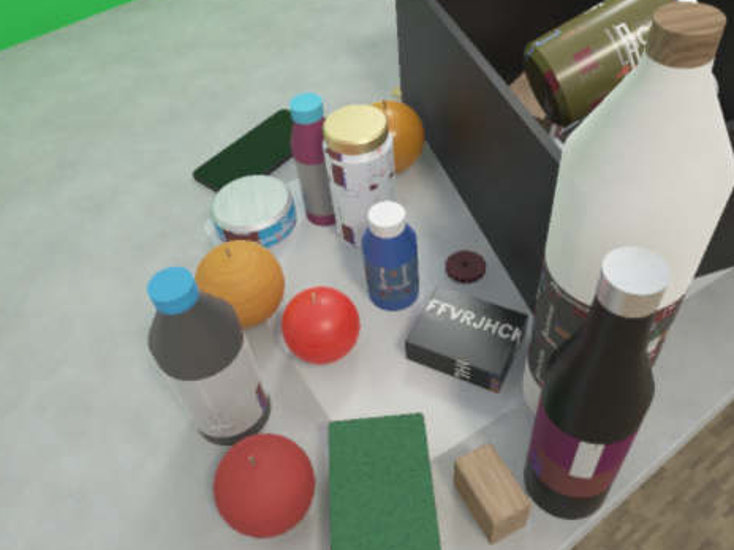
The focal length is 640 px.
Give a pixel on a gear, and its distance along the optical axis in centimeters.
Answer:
[465, 266], 61.7 centimeters

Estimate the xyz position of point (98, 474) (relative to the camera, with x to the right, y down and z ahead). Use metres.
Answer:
(-0.212, 0.159, 0.506)

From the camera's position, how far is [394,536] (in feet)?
1.370

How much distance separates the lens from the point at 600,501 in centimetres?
43.6

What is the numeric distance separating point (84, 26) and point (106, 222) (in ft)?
1.605

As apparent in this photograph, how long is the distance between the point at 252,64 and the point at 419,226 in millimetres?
407

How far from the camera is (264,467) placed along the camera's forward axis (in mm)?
427

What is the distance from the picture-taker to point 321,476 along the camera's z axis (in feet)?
1.601

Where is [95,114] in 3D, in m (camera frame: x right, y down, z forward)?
(-0.357, -0.211, 0.855)

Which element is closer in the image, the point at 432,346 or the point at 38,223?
the point at 432,346

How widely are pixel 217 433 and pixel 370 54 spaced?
0.594 meters

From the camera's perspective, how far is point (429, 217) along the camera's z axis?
0.667 metres

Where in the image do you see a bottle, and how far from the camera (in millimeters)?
[391, 258], 537 millimeters

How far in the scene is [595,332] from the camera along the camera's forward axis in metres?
0.322

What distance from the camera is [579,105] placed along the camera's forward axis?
21.31 inches

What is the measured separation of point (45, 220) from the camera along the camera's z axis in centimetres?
72.1

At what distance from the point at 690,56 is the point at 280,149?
531 mm
